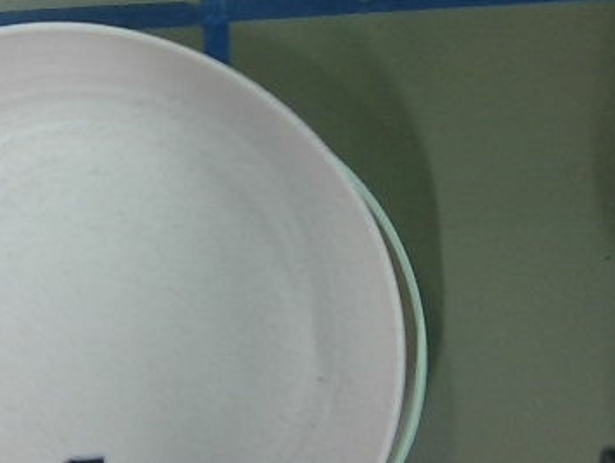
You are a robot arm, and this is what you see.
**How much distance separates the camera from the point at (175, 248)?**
32 centimetres.

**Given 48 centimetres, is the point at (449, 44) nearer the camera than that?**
Yes.

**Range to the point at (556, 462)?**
35 centimetres.

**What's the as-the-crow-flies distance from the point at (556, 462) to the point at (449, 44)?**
18 centimetres.

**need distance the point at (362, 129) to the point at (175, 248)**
9 centimetres.

